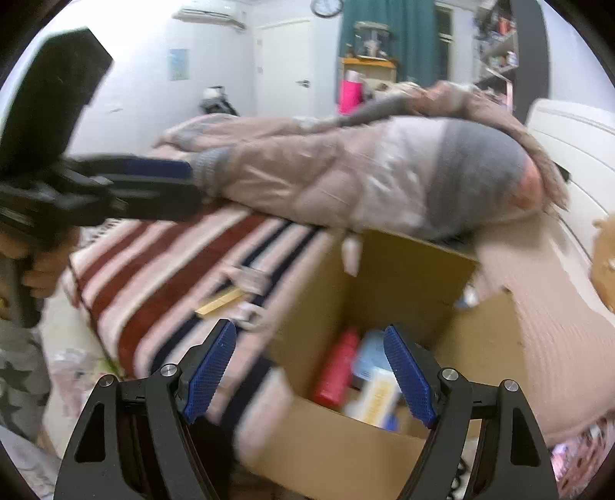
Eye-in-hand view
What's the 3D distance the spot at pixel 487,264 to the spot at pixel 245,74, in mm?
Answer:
3594
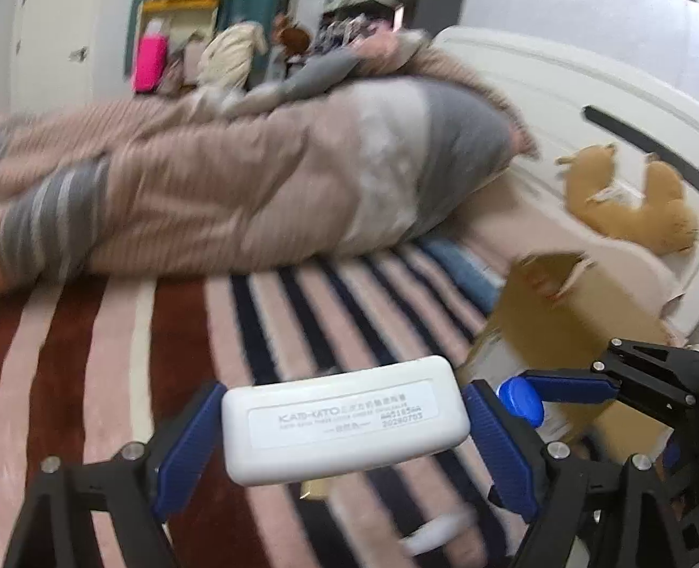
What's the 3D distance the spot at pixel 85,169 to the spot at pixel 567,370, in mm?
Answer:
506
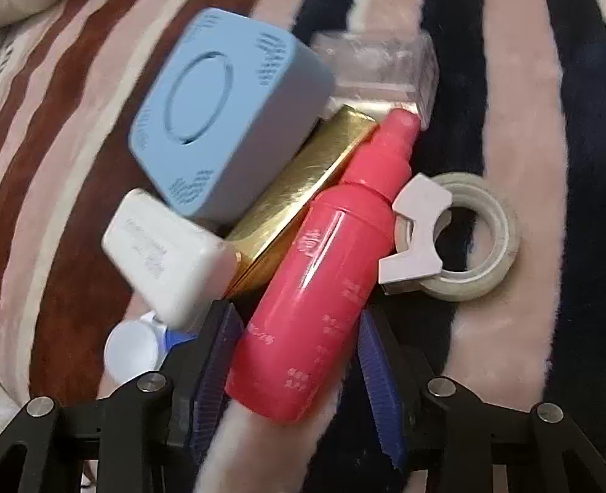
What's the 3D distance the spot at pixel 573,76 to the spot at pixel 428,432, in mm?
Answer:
151
